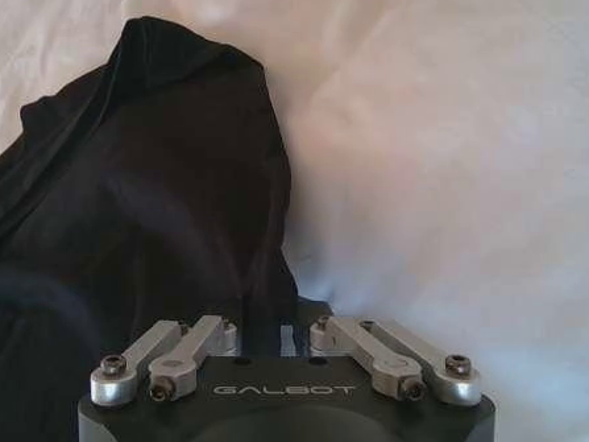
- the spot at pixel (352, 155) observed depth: 9.2 inches
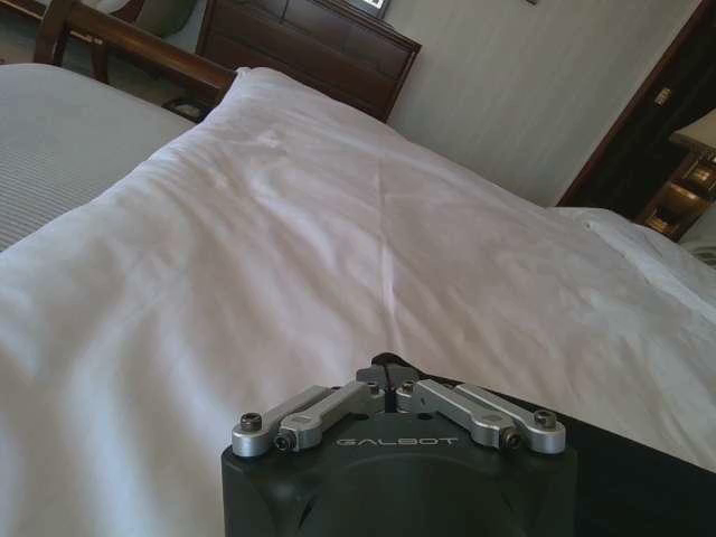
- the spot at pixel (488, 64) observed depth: 116.0 inches
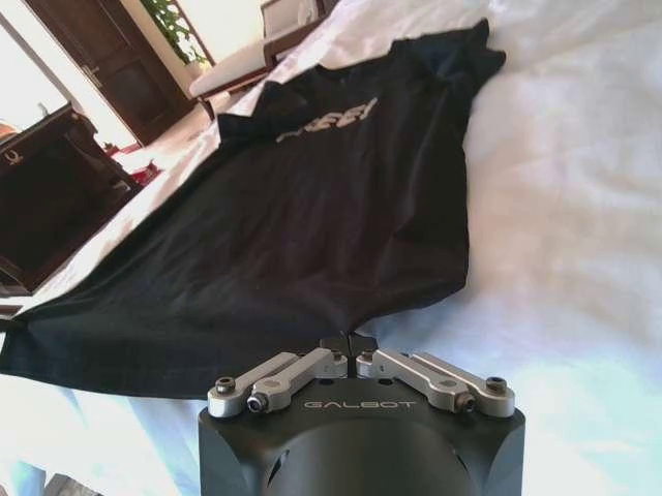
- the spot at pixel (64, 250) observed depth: 119.6 inches
